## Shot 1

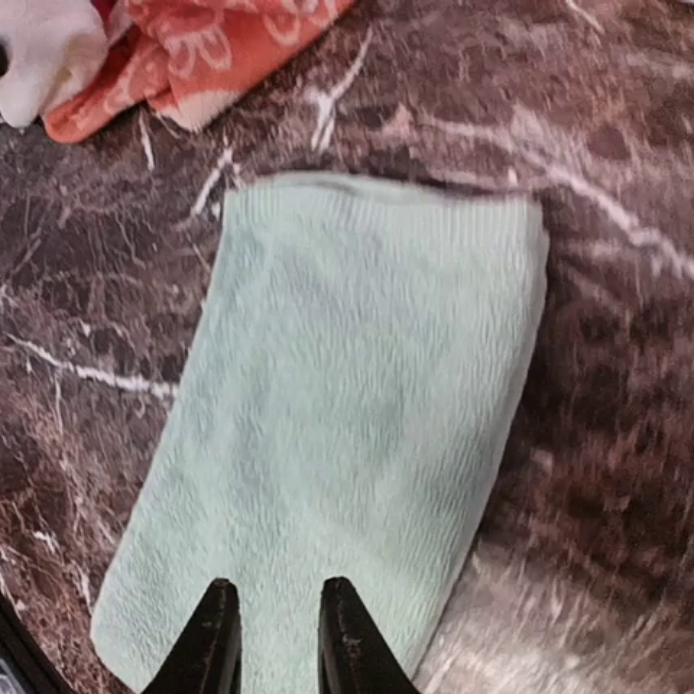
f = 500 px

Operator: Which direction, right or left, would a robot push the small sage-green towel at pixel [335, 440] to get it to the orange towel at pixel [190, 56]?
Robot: left
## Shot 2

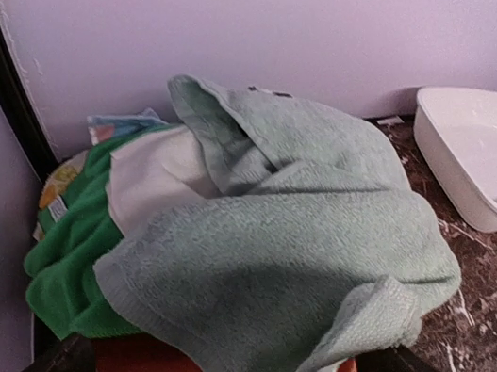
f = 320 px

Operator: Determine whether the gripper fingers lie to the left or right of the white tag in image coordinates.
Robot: right
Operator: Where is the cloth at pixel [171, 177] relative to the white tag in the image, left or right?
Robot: right
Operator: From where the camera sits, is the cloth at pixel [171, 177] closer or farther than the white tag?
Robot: closer
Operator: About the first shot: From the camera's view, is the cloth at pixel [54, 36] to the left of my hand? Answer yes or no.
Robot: yes
